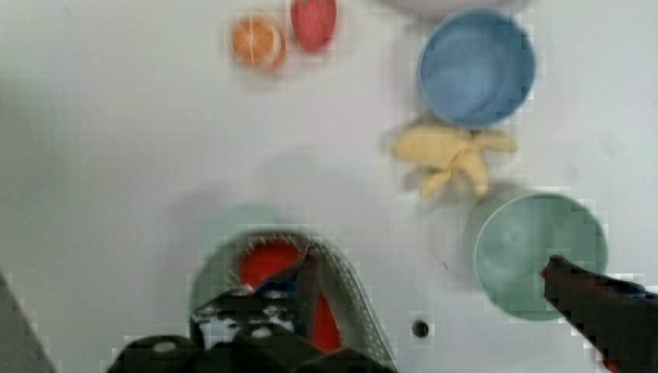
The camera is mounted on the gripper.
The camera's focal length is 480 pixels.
Q: Camera distance of the spot at pixel (x=519, y=117)?
A: around 50.1cm
Q: How far is the spot at pixel (x=629, y=313) located from the spot at pixel (x=526, y=294)?
A: around 37.8cm
Q: Work out whether the spot at pixel (x=629, y=313) or the spot at pixel (x=526, y=294) is the more distant one.
A: the spot at pixel (x=526, y=294)
Q: I'd like the distance from the camera to the spot at pixel (x=322, y=89).
A: around 50.5cm
Q: Estimate the true distance between the spot at pixel (x=322, y=89) and the spot at pixel (x=574, y=142).
A: around 27.1cm
Q: What distance is there between the spot at pixel (x=461, y=325) and the spot at pixel (x=519, y=117)?
A: around 22.4cm
Q: What's the camera's distance to the spot at pixel (x=461, y=325)?
A: around 49.5cm
Q: Please report the distance between the lens and the spot at pixel (x=464, y=44).
A: around 48.5cm
